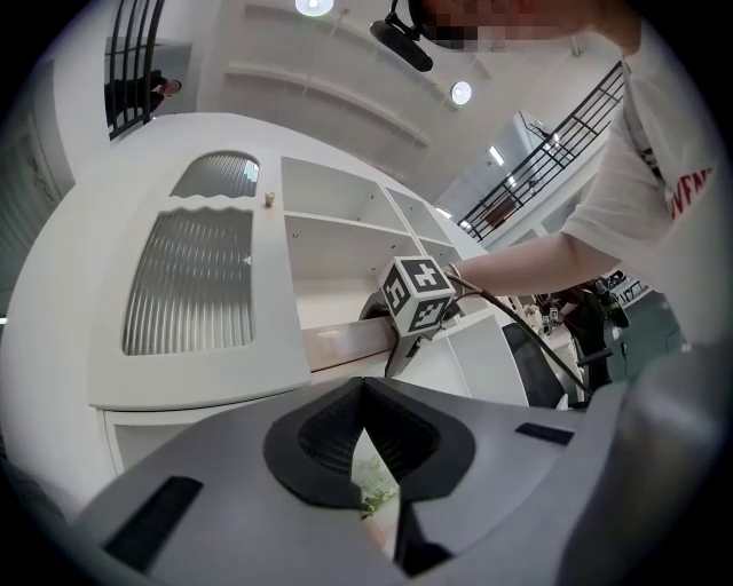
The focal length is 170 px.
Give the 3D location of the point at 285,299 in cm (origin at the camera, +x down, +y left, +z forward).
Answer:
(0.9, 10.8, 21.8)

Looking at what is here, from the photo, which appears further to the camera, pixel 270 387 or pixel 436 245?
pixel 436 245

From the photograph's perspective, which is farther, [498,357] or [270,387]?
[498,357]

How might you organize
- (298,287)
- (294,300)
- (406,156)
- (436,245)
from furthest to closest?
(406,156), (436,245), (298,287), (294,300)

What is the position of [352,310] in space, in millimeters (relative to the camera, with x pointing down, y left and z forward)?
(58, 46, 547)

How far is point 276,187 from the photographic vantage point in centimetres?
31.7

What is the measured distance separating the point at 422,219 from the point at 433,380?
717 mm

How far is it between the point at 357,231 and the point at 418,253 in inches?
7.66

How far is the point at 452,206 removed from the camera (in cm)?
522.5

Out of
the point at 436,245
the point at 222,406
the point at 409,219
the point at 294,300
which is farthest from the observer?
the point at 409,219

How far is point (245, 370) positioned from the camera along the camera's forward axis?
154mm

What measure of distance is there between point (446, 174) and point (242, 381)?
19.652ft

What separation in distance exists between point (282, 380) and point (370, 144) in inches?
210.75

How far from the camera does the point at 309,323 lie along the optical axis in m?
0.458

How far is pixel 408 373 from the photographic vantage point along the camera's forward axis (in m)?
0.542

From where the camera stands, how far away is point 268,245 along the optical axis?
243 millimetres

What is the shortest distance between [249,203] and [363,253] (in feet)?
1.074

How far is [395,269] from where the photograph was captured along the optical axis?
0.206 m

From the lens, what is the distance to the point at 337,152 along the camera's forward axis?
1285 mm

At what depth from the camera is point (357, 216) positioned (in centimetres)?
74.1

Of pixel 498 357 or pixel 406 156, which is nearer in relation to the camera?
pixel 498 357

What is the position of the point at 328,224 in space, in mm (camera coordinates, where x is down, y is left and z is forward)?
(-153, 87, 370)

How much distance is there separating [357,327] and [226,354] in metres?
0.176
